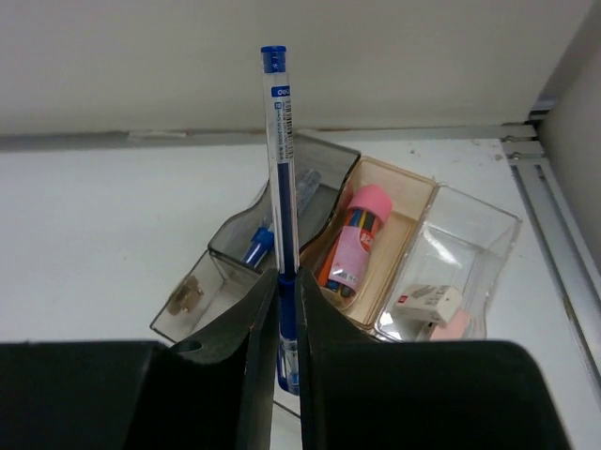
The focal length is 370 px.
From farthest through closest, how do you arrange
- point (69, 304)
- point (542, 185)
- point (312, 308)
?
point (542, 185)
point (69, 304)
point (312, 308)

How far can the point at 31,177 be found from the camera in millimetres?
476

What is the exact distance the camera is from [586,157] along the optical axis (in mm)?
415

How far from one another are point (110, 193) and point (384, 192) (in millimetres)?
329

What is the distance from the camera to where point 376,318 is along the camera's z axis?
29.0 centimetres

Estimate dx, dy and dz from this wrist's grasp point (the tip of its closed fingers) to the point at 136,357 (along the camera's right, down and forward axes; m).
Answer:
(-0.010, -0.007, -0.116)

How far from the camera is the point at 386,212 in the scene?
37.1 cm

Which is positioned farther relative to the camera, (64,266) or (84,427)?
(64,266)

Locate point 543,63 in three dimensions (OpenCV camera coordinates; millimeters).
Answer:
(278, -190, 423)

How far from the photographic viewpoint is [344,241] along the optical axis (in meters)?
0.35

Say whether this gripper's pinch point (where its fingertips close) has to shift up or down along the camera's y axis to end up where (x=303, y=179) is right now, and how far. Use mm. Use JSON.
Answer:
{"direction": "up", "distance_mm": 72}

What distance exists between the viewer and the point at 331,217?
35.9cm

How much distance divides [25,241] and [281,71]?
0.44 m

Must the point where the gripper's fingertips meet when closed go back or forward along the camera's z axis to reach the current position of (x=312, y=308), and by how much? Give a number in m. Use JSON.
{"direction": "back", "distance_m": 0.051}

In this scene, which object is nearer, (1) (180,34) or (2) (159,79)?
(1) (180,34)

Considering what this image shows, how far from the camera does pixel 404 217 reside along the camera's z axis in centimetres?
38.8

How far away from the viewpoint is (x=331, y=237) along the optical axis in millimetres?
359

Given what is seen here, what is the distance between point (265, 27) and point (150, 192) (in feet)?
0.76

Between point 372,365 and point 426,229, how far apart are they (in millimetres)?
387

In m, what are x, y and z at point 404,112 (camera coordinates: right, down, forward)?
(0.134, -0.152, 0.486)

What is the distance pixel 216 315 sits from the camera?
361 mm

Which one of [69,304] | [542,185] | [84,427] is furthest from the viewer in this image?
[542,185]

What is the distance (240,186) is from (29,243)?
249 millimetres

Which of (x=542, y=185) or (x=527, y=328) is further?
(x=542, y=185)

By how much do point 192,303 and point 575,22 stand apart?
1.582 ft

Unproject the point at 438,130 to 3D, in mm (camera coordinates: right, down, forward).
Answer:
(181, -130, 493)

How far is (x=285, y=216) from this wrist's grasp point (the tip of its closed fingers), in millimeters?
29
